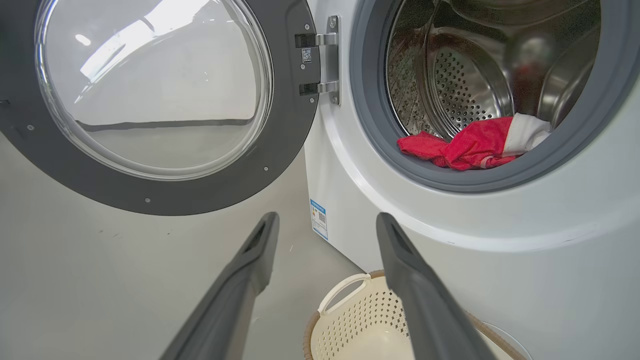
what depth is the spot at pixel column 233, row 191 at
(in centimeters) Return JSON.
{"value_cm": 44.3}
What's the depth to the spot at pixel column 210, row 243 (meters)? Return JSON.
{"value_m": 0.746}
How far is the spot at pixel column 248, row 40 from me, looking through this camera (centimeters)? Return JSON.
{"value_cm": 35.5}
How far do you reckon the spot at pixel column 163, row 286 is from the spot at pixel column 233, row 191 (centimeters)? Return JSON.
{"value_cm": 37.4}
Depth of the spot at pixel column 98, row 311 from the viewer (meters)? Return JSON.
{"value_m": 0.555}
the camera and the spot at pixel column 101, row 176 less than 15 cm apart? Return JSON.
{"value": false}
